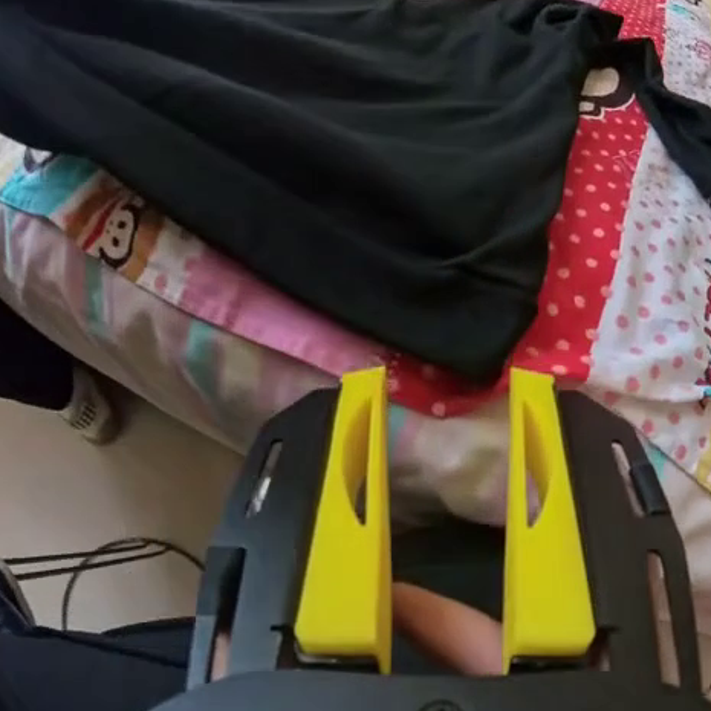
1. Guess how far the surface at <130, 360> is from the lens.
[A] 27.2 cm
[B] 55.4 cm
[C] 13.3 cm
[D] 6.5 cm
[A] 27.2 cm
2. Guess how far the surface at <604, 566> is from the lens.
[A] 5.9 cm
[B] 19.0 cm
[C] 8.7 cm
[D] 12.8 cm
[A] 5.9 cm
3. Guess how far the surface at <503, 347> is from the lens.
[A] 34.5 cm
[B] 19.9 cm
[B] 19.9 cm
